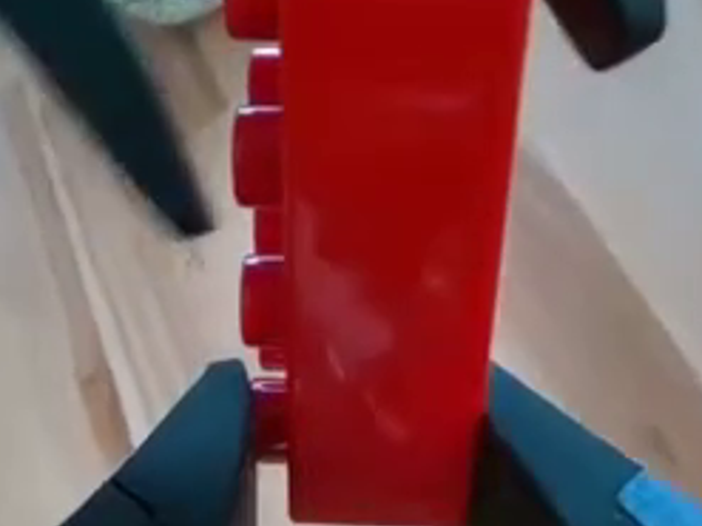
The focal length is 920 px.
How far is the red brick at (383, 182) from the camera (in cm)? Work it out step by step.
Real size: about 2.4 cm
Edge pixels: (235, 177), (511, 188)
Apparent size = sqrt((511 - 235)^2 + (188 - 177)^2) = 276 px
Depth = focal length * real size / apparent size = 920 * 2.4 / 276 = 8.0 cm
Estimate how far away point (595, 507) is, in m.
0.070
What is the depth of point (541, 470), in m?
0.077
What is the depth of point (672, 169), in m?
0.267
